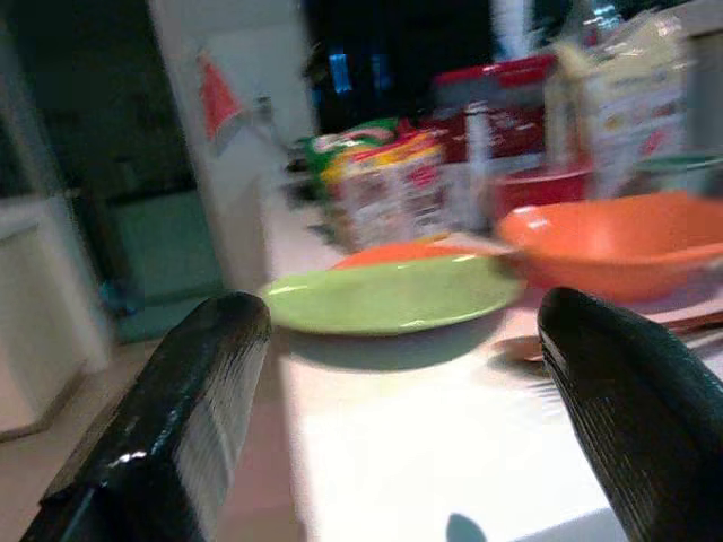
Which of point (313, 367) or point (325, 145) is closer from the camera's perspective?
point (313, 367)

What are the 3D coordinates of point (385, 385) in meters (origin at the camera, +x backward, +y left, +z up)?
(-0.306, -0.014, -0.077)

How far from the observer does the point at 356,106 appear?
71.5 centimetres

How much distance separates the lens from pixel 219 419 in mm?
73

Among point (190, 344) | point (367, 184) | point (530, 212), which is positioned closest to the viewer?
point (190, 344)

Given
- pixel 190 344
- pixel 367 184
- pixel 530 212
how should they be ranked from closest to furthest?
pixel 190 344 → pixel 530 212 → pixel 367 184

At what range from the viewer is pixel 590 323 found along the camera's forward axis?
0.081m

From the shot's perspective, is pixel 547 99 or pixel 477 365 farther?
pixel 547 99

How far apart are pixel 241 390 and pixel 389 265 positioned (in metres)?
0.428

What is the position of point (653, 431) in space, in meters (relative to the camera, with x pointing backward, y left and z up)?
(-0.065, -0.041, -0.023)

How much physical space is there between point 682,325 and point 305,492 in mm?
268

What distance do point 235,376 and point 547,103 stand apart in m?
0.617

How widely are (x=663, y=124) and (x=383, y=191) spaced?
0.355 m

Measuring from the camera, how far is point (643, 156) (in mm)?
563

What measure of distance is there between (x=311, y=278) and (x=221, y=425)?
0.408 meters

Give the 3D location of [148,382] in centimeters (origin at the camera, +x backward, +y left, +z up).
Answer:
(-6.5, 3.1, -1.6)

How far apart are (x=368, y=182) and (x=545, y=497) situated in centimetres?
43.9

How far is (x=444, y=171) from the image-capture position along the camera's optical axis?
621 millimetres

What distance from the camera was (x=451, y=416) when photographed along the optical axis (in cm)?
26.5

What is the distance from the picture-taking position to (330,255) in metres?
0.645

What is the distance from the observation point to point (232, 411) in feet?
0.259

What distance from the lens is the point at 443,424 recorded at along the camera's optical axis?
0.852 feet

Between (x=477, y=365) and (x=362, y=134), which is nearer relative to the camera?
(x=477, y=365)
